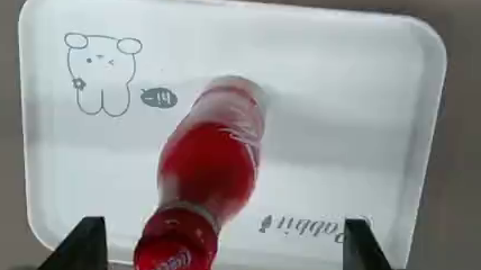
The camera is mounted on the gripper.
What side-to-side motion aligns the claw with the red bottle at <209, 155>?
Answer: Left by 1.1 cm
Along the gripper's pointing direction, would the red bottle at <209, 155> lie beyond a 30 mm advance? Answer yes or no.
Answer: Yes
